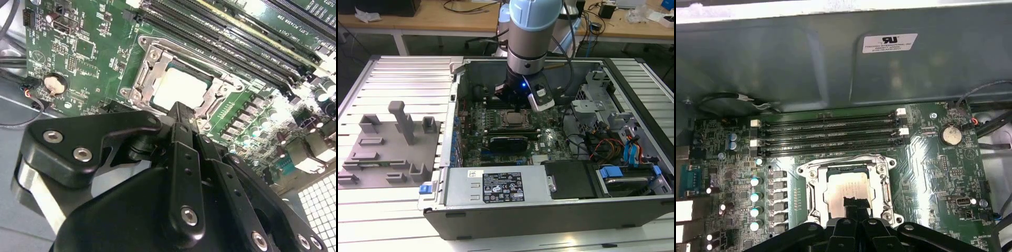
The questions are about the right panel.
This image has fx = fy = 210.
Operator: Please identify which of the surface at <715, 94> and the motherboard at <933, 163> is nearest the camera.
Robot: The surface at <715, 94>
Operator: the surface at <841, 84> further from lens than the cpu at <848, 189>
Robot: No
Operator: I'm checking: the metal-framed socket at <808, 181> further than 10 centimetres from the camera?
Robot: Yes
